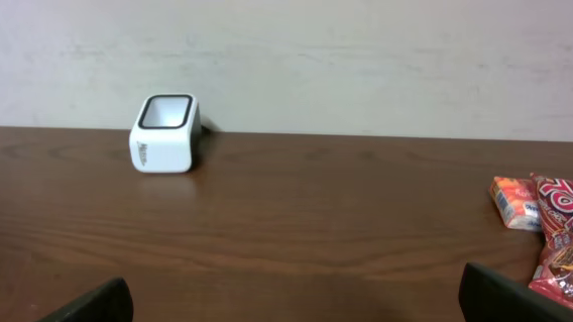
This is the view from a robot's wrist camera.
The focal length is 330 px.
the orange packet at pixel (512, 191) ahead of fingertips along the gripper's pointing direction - 287 mm
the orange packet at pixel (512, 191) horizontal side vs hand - Right
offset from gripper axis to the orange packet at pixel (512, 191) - Right by 276 mm, down by 106 mm
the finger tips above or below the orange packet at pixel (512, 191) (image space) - Below
